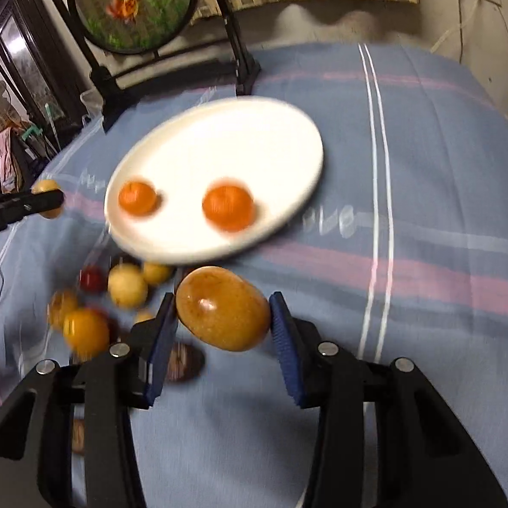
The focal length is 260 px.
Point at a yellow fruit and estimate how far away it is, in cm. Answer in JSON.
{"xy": [220, 307], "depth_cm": 9.7}
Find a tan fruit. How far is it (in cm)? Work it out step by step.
Position in the image: (155, 274)
Endpoints: (141, 271), (169, 277)
Size in pixels = sqrt((169 - 141)**2 + (277 - 271)**2) = 29 px
Actual size ~ 2.6 cm
Depth = focal length * actual size / size in pixels = 260 * 2.6 / 29 = 23.3 cm
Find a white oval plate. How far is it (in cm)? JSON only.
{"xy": [263, 143], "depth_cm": 30.6}
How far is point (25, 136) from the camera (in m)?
1.374
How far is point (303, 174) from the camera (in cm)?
23.5
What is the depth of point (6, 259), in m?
0.381
